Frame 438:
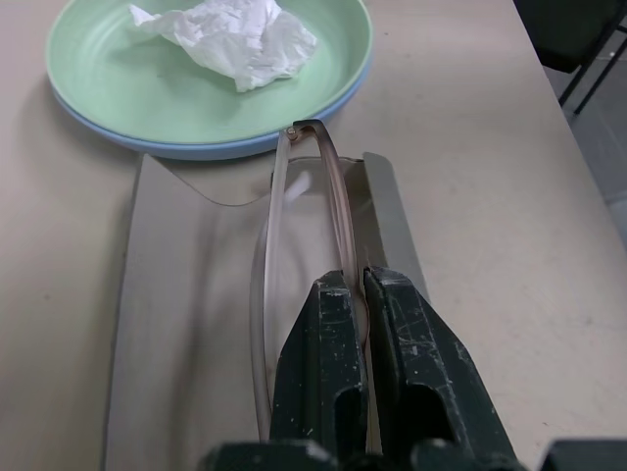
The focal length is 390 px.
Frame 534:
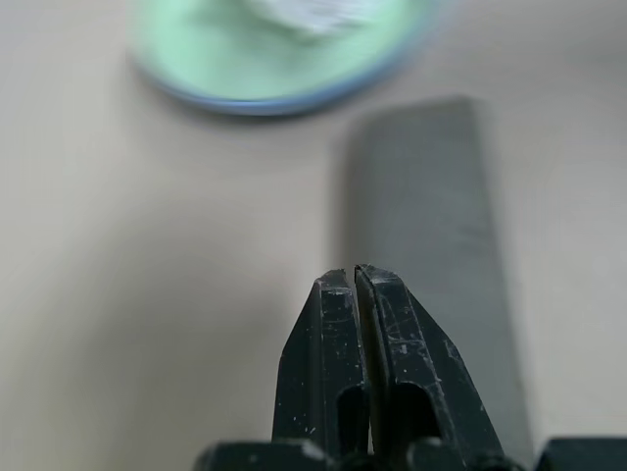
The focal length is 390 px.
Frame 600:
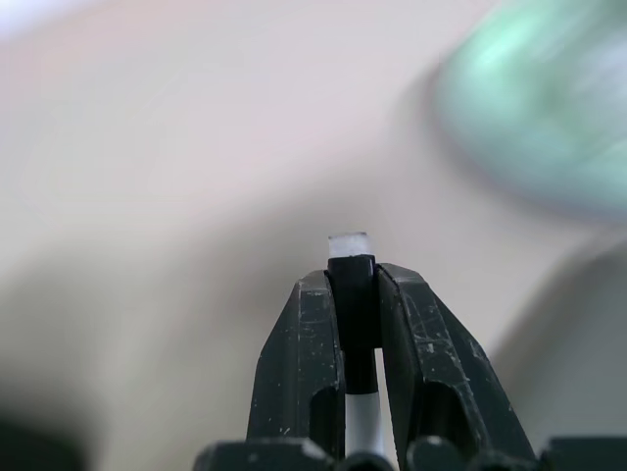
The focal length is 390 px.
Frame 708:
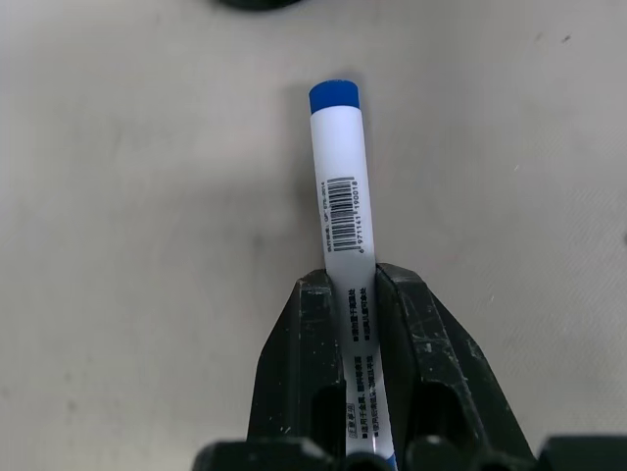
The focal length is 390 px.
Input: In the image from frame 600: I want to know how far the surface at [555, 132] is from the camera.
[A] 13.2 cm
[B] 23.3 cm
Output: B
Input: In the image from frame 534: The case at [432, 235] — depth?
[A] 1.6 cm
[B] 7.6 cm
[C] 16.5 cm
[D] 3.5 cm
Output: C
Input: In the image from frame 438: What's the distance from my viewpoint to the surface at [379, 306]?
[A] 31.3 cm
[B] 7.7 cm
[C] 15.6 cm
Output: B
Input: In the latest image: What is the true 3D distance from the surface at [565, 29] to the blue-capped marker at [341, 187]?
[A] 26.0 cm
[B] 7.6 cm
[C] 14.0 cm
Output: B
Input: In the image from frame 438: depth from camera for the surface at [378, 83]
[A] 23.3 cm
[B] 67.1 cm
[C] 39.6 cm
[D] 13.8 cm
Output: A
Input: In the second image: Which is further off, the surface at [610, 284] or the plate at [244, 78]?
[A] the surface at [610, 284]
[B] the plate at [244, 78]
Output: B
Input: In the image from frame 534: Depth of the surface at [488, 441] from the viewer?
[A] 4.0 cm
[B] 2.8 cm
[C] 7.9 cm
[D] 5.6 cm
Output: D
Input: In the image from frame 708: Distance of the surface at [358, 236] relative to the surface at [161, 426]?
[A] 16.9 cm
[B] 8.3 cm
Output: B
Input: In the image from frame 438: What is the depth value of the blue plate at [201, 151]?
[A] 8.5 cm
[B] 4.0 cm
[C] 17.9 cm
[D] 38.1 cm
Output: C
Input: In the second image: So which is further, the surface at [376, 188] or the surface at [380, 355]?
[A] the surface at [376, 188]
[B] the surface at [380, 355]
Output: A
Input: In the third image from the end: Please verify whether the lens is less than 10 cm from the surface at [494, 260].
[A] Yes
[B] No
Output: B
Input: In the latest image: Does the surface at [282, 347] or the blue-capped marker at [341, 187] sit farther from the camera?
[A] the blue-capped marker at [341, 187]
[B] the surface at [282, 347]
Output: A
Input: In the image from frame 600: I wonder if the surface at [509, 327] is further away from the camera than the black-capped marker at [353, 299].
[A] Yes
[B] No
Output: A
